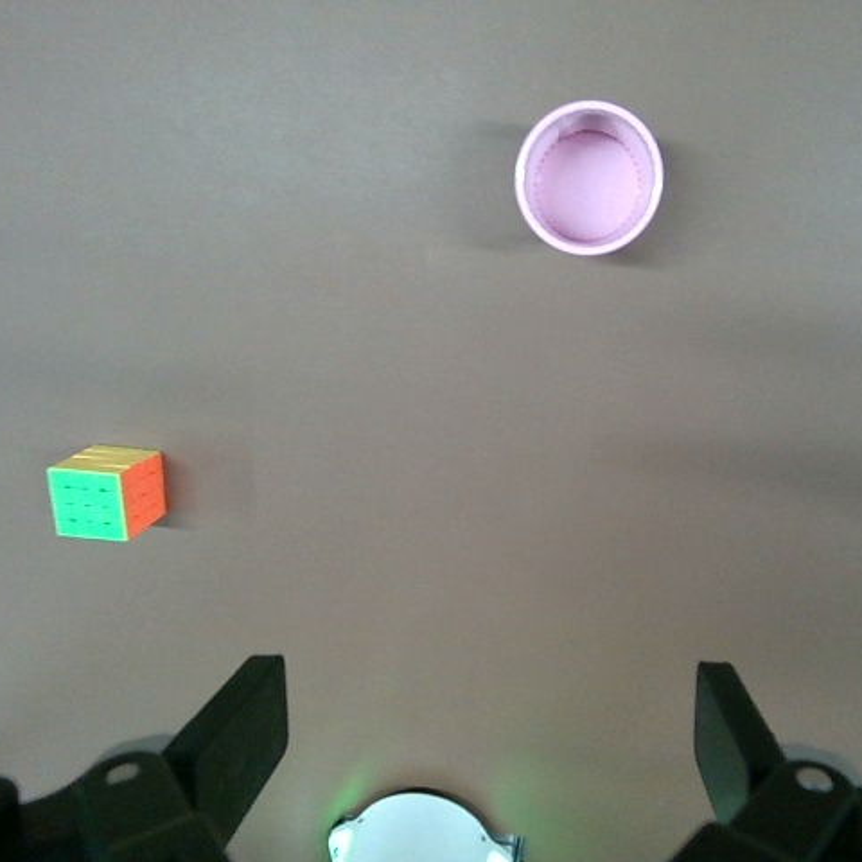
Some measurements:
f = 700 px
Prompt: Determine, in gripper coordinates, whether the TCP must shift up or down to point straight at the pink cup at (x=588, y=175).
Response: up

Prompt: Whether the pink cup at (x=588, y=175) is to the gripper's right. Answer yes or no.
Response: yes

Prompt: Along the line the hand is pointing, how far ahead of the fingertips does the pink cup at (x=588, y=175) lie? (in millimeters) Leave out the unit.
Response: 372

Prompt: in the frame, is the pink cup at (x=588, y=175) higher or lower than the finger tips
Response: higher

